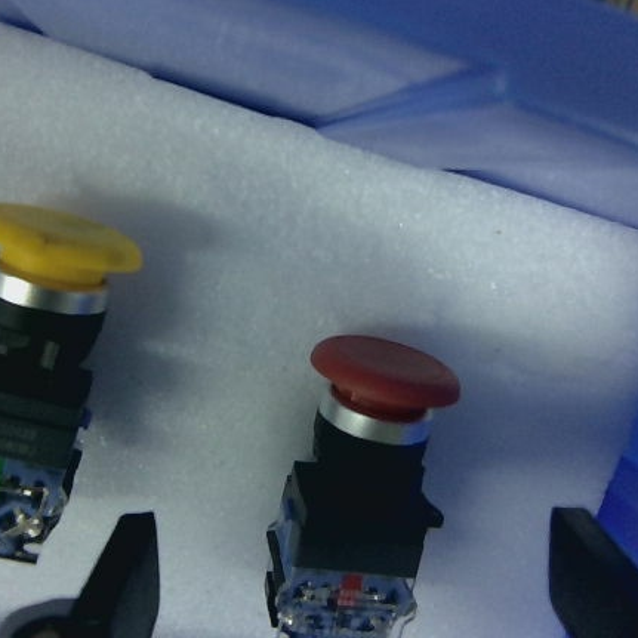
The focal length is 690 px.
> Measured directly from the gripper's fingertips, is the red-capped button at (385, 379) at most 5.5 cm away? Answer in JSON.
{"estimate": true}
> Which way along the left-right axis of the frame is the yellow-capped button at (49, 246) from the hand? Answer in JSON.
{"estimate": "left"}
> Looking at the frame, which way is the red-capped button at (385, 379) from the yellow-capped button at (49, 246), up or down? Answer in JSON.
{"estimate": "down"}
